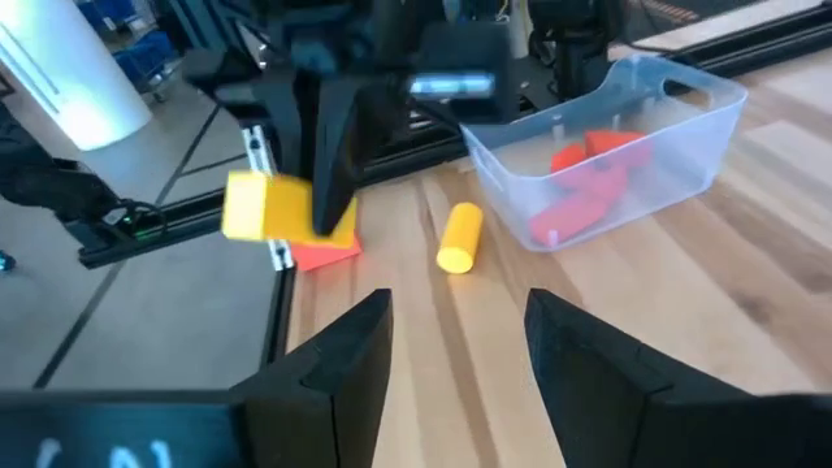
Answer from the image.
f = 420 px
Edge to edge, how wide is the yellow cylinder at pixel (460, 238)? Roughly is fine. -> approx. 3 cm
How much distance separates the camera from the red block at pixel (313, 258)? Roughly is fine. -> approx. 40 cm
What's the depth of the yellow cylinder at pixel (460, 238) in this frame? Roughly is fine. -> approx. 36 cm
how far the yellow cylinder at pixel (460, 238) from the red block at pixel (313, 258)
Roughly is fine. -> approx. 14 cm
